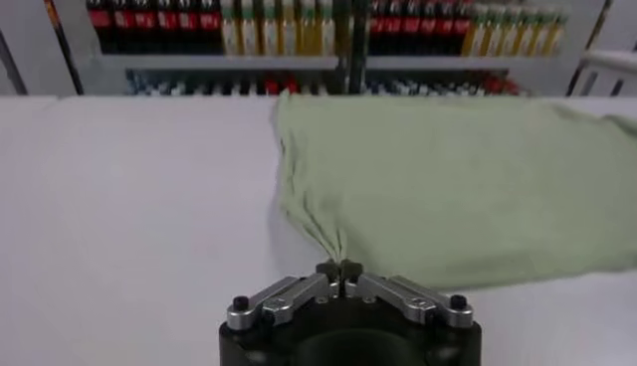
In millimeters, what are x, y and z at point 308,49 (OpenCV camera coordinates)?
(-41, -538, 1269)

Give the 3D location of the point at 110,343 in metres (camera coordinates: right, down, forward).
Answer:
(-0.136, 0.101, 0.212)

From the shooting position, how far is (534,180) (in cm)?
40.1

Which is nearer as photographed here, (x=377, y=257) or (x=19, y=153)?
(x=377, y=257)

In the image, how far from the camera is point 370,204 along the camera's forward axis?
345 mm

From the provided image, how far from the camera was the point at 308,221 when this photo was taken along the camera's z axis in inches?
12.29

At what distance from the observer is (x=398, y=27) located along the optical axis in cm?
127.6

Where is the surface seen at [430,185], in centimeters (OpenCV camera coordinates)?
(13.0, -0.3, 38.1)

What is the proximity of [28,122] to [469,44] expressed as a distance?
1.451 metres

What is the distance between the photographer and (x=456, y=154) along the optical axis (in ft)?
1.475

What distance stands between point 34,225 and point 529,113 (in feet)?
2.371

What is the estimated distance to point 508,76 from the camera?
1.747 m

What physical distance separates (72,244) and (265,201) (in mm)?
175

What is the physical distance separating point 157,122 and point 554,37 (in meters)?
1.616

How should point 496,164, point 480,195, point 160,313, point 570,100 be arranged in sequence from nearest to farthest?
point 160,313, point 480,195, point 496,164, point 570,100

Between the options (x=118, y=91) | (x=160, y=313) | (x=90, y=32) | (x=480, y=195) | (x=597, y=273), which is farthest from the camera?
(x=118, y=91)

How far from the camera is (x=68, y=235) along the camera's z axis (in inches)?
11.58

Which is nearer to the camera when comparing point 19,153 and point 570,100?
point 19,153

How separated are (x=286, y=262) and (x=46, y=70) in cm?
210.9

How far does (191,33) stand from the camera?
1178mm

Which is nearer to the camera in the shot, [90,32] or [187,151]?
[187,151]

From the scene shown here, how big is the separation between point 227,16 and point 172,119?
33.06 inches

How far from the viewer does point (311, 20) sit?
1.223m
